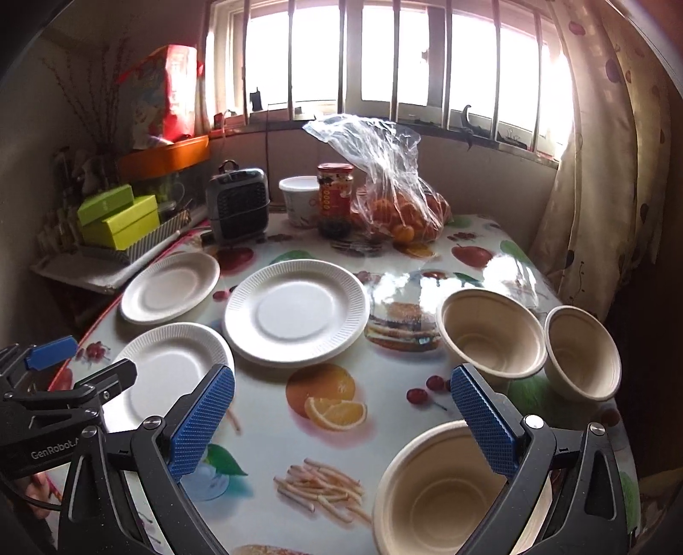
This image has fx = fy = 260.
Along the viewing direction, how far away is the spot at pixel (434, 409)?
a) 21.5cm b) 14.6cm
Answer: a)
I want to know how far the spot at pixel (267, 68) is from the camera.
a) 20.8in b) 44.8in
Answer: a)
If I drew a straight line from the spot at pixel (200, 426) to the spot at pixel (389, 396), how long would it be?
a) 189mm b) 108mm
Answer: a)
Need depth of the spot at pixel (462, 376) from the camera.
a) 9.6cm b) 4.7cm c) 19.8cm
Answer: a)
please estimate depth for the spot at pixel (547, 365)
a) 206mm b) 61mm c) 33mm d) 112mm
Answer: a)
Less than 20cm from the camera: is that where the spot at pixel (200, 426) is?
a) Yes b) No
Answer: a)
